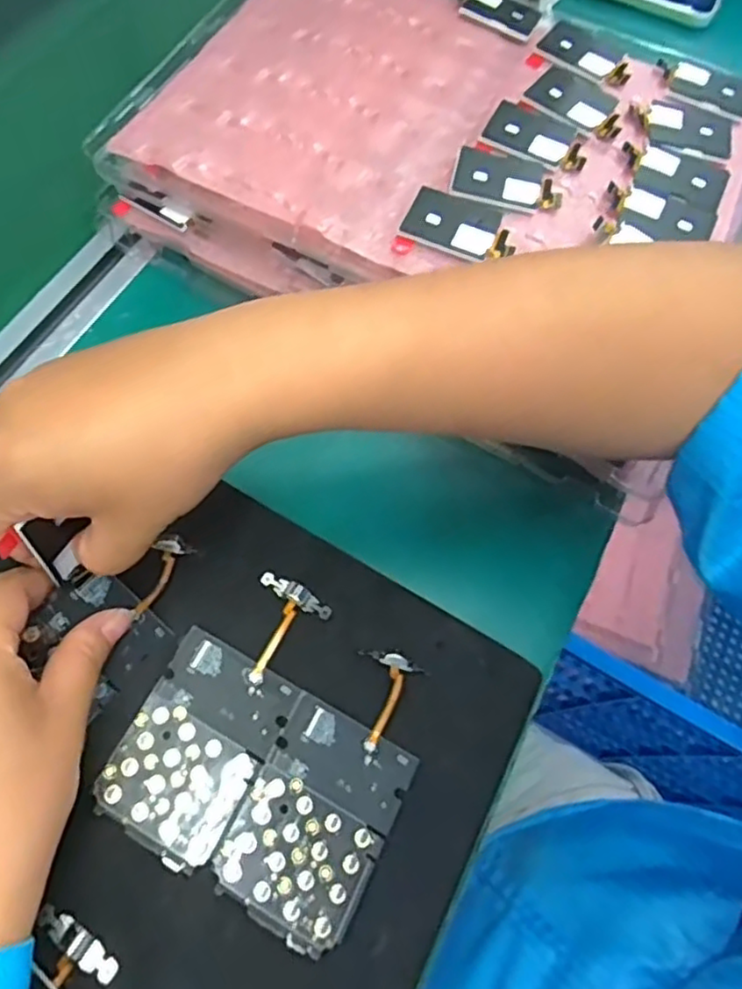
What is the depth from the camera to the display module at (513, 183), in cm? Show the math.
Opposite edges: (455, 168), (562, 197)
Actual span parallel to the image plane: about 5.9 cm
Span in the image = sqrt((562 - 455)^2 + (197 - 168)^2) = 111 px
Focal length: about 670 px
Depth = focal length * actual span / span in the image = 670 * 5.9 / 111 = 35.6 cm
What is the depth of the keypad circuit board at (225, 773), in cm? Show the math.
Opposite edges: (299, 584), (139, 842)
Actual span parallel to the image plane: about 13.0 cm
Span in the image = sqrt((299 - 139)^2 + (842 - 584)^2) = 304 px
Depth = focal length * actual span / span in the image = 670 * 13.0 / 304 = 28.7 cm
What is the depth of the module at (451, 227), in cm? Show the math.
Opposite edges: (408, 208), (496, 241)
Actual span parallel to the image plane: about 4.8 cm
Span in the image = sqrt((496 - 408)^2 + (241 - 208)^2) = 94 px
Depth = focal length * actual span / span in the image = 670 * 4.8 / 94 = 34.2 cm
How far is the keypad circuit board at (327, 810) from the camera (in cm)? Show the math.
Opposite edges: (363, 727), (263, 928)
Actual span parallel to the image plane: about 9.2 cm
Span in the image = sqrt((363 - 263)^2 + (928 - 727)^2) = 225 px
Depth = focal length * actual span / span in the image = 670 * 9.2 / 225 = 27.4 cm
